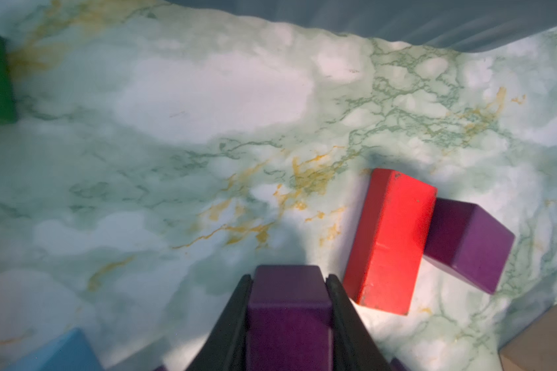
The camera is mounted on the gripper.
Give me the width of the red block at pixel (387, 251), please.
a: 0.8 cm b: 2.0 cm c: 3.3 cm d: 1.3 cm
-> c
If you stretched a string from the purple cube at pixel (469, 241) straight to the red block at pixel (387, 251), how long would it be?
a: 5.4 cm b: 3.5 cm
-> b
